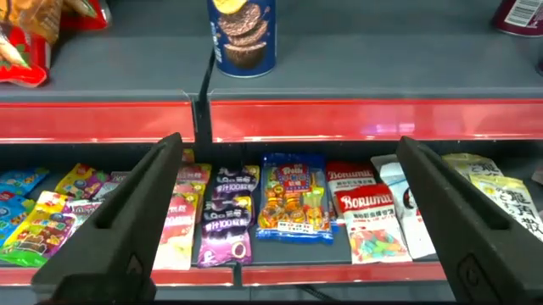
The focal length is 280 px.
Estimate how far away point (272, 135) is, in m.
0.268
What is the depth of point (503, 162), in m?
0.741
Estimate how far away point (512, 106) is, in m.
0.262
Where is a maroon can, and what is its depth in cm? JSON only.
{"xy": [517, 20], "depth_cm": 35.9}
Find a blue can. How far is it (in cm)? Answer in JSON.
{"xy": [242, 18], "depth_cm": 24.5}
